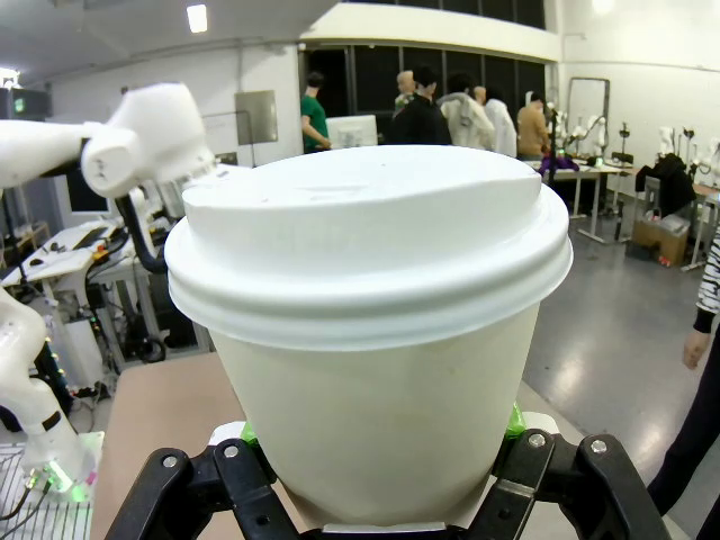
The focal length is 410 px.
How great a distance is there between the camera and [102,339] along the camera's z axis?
2.224m

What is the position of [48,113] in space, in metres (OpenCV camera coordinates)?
(-4.598, -2.461, 4.416)

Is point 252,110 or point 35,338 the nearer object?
point 35,338

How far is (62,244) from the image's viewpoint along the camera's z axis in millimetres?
2206

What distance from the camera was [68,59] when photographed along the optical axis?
3608 mm

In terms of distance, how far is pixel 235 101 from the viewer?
5430mm

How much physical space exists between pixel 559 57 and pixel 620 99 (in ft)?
6.634

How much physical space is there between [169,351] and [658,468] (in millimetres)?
2795

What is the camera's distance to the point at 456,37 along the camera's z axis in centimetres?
569.0

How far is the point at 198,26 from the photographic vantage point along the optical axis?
3831 mm

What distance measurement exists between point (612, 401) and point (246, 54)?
6047 millimetres

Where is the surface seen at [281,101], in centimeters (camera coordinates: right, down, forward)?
(-117.2, -265.6, 565.7)

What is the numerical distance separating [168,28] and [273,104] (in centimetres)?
213.6

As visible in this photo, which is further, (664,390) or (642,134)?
(642,134)

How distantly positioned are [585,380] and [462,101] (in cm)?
232.2

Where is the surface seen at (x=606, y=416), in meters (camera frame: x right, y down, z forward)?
(1.279, 0.711, 1.773)

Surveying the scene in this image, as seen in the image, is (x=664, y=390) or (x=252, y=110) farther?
(x=252, y=110)

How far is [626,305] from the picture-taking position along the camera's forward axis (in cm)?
278.9

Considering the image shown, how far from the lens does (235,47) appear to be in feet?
16.909

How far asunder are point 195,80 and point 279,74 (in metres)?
1.263

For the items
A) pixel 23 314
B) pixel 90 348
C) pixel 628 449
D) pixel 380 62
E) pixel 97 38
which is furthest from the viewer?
pixel 380 62

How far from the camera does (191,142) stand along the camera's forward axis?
1.500 feet

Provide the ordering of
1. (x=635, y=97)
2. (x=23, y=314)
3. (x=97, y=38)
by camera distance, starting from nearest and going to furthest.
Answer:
(x=23, y=314)
(x=97, y=38)
(x=635, y=97)
